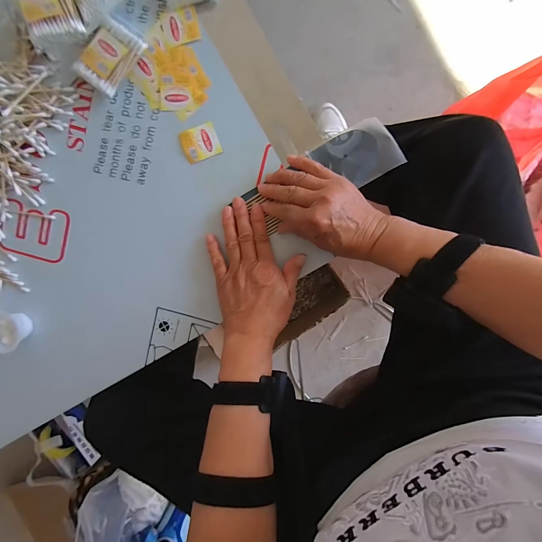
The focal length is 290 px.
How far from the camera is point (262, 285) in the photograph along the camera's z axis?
0.33 metres

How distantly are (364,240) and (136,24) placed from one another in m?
0.37

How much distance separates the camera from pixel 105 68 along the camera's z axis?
332 mm

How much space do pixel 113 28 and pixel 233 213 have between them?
0.799 feet

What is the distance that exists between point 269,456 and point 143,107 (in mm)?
418

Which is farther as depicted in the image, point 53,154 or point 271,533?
point 53,154

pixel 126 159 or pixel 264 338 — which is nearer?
pixel 264 338

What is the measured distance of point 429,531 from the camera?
0.15m

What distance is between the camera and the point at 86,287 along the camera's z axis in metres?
0.40

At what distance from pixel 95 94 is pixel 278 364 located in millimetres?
713

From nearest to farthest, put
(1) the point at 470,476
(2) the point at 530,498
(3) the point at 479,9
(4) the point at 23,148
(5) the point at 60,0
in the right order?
(2) the point at 530,498
(1) the point at 470,476
(5) the point at 60,0
(4) the point at 23,148
(3) the point at 479,9

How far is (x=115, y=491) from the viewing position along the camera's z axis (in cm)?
72.1

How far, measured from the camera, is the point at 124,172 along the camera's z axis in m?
0.36

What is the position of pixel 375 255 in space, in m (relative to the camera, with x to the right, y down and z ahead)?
(0.109, -0.016, 0.301)

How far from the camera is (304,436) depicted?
1.207ft

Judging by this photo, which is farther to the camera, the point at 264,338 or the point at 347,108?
the point at 347,108

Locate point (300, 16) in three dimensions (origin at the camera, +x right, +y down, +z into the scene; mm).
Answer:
(74, -649, 738)

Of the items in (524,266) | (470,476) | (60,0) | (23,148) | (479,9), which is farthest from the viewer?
(479,9)

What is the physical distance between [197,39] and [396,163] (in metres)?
0.28

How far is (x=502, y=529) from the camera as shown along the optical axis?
0.421ft

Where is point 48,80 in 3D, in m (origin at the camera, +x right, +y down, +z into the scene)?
(-0.270, -0.230, 0.351)

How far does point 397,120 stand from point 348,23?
281 millimetres

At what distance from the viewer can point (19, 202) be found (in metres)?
0.37
